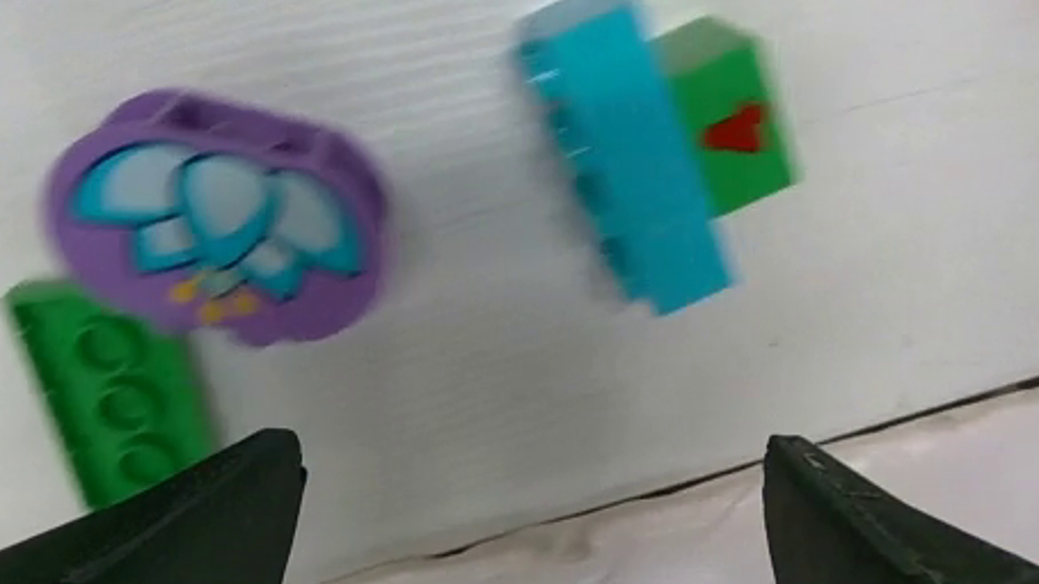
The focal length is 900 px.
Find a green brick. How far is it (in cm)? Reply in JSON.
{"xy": [710, 62], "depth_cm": 17.3}
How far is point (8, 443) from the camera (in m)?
0.217
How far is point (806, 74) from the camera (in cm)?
20.8
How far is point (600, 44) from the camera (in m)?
0.167
